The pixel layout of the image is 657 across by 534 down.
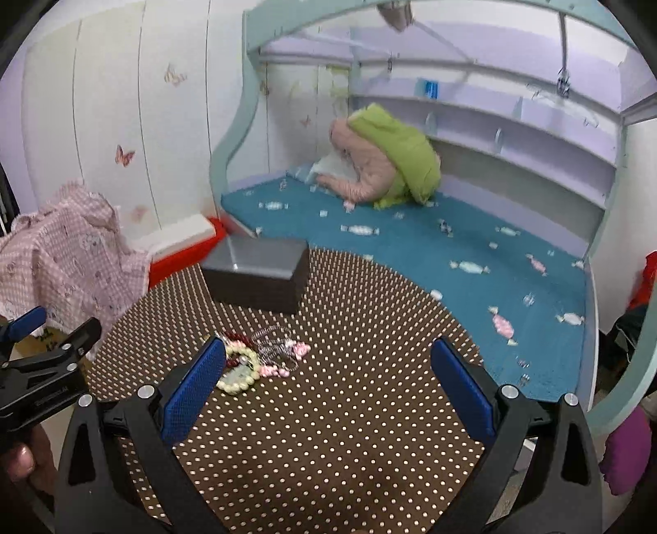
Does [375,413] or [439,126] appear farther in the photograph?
[439,126]

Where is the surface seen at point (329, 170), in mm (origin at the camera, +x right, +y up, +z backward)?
(11, 574, -1428)

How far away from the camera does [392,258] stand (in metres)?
0.950

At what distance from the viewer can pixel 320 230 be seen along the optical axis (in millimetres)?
1122

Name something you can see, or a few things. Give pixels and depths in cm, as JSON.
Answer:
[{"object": "polka-dot bench", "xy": [349, 411], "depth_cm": 23.8}, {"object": "open dark box", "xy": [256, 279], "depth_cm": 32.2}]

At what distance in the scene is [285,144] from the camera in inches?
62.40

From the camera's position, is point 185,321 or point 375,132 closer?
point 185,321

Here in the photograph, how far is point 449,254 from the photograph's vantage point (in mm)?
973

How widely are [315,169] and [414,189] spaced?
60.4 centimetres

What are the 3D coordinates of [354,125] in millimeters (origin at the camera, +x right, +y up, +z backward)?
(145, 780, -1228)

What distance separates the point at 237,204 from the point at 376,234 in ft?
2.636

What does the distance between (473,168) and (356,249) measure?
1.003 m

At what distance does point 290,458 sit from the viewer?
0.194 m

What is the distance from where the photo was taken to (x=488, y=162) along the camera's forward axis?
3.930 ft

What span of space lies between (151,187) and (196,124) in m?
0.437

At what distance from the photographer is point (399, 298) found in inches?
14.91

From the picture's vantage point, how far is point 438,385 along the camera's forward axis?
256 mm
